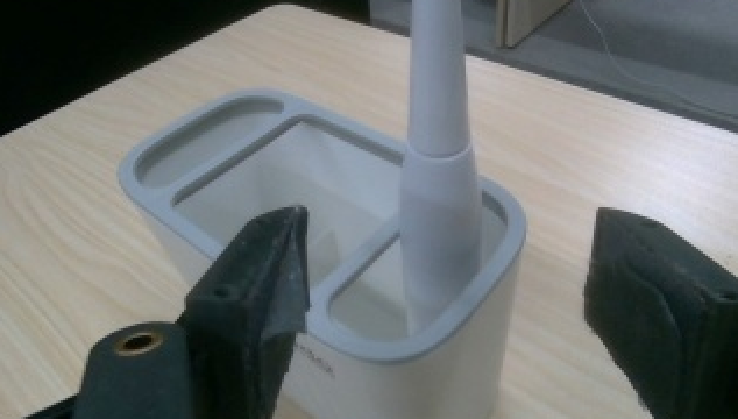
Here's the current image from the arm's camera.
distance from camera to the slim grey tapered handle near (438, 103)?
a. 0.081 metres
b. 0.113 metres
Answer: b
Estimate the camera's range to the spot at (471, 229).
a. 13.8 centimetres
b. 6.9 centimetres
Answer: a
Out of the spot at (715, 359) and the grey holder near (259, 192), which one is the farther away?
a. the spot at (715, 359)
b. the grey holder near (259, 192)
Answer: b
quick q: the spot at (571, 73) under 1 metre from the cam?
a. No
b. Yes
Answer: a
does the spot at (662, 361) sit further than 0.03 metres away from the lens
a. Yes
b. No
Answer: a
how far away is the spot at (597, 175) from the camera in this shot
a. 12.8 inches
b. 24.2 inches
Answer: a
